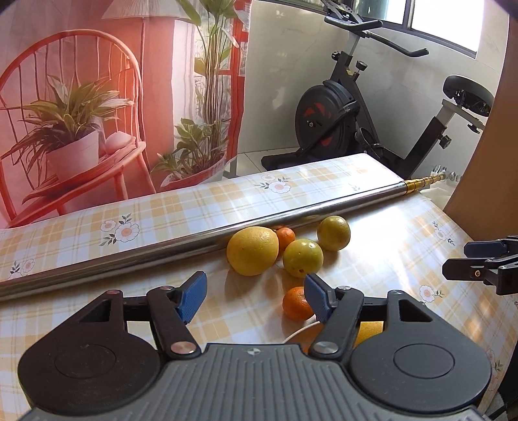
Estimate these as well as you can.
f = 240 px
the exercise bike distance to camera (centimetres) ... 107.3
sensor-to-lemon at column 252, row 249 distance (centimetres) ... 25.6
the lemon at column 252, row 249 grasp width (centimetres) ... 5.7
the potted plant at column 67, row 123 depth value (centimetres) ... 36.6
